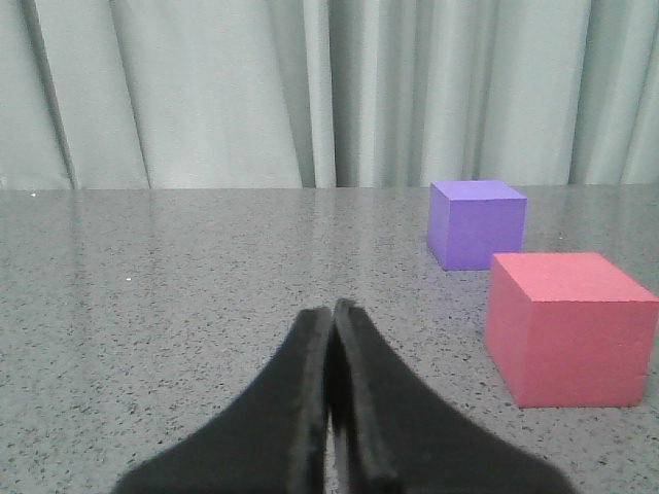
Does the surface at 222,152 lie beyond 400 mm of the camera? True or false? true
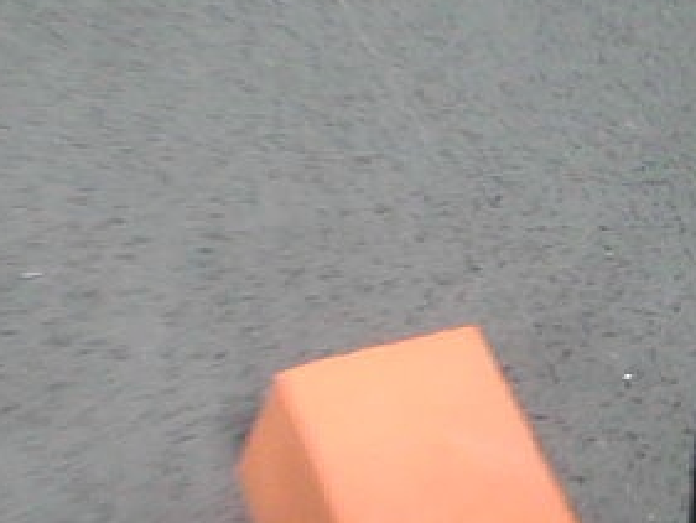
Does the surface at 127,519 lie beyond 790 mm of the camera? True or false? false
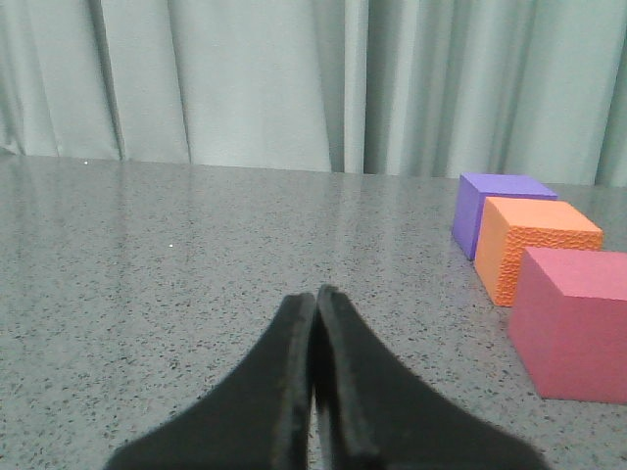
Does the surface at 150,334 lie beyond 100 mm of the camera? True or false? true
